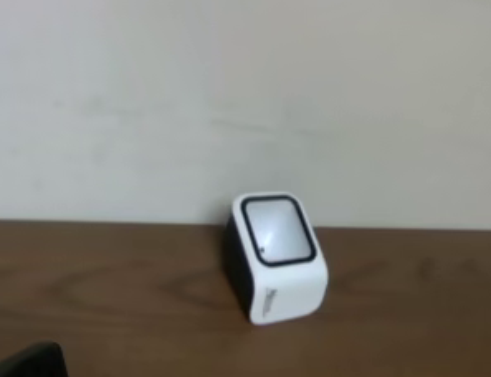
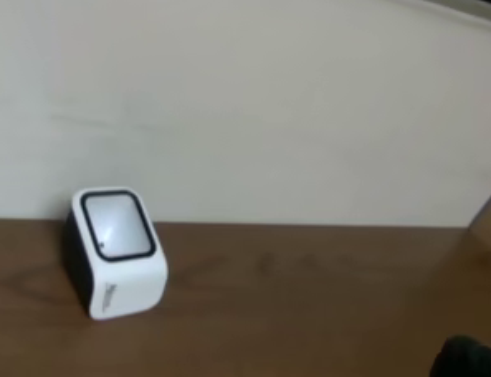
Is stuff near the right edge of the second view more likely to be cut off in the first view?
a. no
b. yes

b.

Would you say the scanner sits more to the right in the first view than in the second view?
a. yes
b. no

a.

